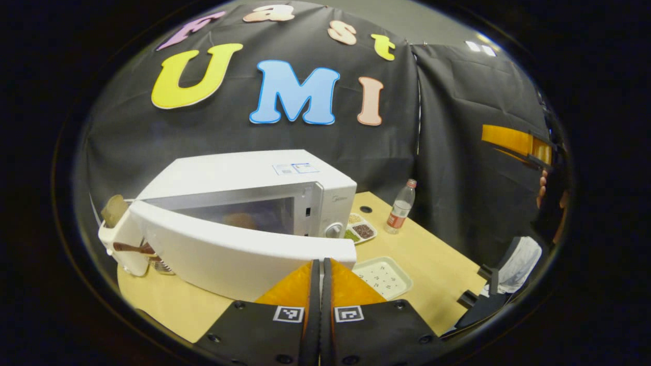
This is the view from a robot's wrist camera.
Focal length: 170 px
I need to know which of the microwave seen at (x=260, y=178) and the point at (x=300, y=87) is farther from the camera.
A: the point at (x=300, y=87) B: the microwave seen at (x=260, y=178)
A
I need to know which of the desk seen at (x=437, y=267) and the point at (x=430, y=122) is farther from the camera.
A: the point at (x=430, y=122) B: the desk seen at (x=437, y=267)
A
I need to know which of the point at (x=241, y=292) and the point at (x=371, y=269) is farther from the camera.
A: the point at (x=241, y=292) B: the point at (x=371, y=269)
B
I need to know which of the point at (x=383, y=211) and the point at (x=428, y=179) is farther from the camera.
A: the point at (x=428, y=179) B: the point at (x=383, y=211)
A
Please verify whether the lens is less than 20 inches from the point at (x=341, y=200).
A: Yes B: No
A
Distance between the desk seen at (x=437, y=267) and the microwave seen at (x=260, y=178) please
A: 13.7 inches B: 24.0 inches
B
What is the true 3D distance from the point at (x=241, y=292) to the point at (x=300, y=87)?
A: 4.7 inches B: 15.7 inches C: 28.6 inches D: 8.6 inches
C
